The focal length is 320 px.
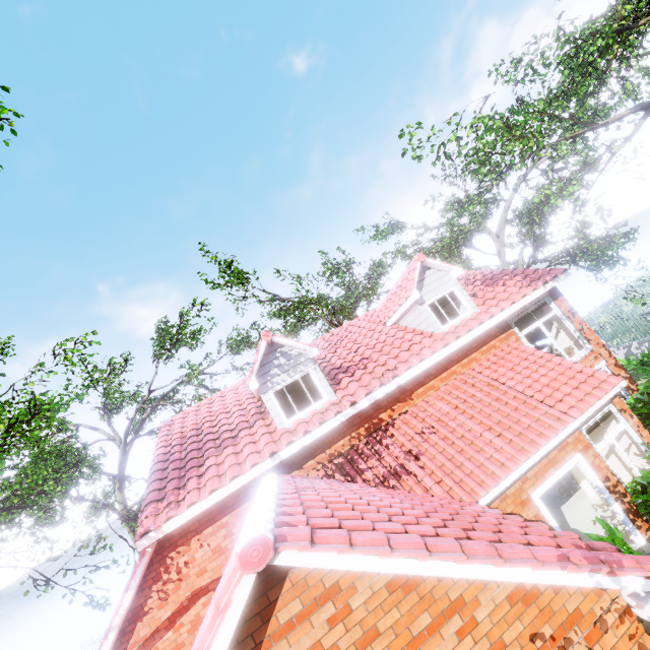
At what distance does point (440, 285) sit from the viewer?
1157 centimetres

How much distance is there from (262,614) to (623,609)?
378cm

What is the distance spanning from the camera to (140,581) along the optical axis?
768 cm

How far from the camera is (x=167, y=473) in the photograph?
9.55 metres

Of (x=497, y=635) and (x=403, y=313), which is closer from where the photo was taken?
(x=497, y=635)

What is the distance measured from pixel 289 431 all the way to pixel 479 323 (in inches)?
290

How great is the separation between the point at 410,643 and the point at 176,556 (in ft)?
23.3

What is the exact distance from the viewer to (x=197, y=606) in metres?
7.69

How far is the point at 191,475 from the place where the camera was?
8773 mm

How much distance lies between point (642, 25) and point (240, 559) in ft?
61.0

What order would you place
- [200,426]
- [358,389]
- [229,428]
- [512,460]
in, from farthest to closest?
[200,426] > [229,428] > [358,389] > [512,460]

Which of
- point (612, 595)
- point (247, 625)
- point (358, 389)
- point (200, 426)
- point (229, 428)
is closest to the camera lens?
point (247, 625)

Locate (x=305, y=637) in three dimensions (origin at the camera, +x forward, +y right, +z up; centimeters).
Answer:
(301, -18, -290)

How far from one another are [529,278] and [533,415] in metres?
6.11

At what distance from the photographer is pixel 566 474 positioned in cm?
1162

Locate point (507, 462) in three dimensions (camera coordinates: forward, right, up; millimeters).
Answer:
(7500, 4207, -3176)

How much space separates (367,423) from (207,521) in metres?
4.92

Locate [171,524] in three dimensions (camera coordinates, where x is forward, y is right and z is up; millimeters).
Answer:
(7648, -3621, -4697)

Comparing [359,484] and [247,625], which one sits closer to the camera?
[247,625]

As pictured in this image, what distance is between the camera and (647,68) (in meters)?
10.8

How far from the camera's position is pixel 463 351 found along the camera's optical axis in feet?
35.6

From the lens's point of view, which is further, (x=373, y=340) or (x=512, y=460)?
(x=373, y=340)

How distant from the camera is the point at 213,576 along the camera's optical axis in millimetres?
7926
